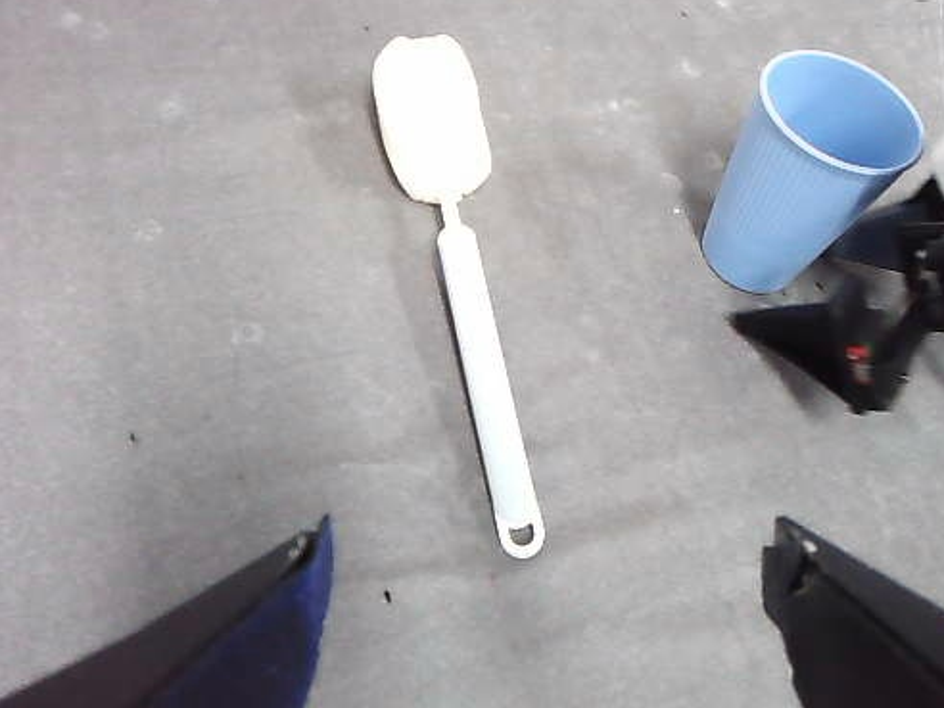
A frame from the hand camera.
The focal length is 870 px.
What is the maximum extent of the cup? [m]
0.123 metres

